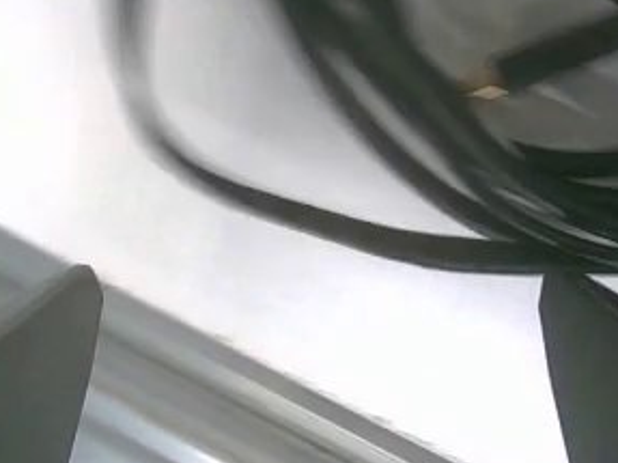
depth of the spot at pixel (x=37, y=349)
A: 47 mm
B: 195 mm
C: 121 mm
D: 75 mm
C
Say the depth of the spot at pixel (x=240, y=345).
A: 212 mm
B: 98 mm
A
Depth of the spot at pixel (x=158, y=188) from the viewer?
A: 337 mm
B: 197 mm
B
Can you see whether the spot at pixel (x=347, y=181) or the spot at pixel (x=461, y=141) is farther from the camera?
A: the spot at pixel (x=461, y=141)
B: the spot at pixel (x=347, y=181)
B
